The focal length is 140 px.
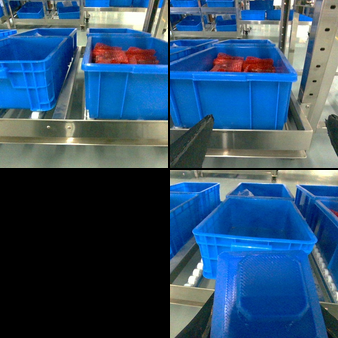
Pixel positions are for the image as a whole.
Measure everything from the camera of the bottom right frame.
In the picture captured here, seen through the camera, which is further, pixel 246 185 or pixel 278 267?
pixel 246 185

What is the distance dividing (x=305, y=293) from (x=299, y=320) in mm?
12

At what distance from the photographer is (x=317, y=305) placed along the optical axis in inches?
2.51

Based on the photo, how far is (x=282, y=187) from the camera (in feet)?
3.532

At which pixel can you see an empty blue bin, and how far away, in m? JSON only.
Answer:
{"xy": [251, 242], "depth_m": 0.353}

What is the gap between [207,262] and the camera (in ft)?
1.345

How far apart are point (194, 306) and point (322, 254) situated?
526 mm

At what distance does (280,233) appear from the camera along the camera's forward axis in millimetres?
730

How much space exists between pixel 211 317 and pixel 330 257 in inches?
21.55

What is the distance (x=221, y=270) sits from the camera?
0.064m

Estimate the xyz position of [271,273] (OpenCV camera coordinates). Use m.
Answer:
(0.008, 0.009, 0.065)

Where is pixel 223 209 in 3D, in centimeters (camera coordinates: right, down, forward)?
(-13.1, -19.3, 60.4)

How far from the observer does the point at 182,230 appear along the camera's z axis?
590 millimetres

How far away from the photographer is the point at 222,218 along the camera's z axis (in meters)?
0.594

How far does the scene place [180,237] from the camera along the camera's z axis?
0.572m

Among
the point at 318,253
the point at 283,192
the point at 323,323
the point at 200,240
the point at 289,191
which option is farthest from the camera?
the point at 283,192

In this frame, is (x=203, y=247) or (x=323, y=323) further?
(x=203, y=247)
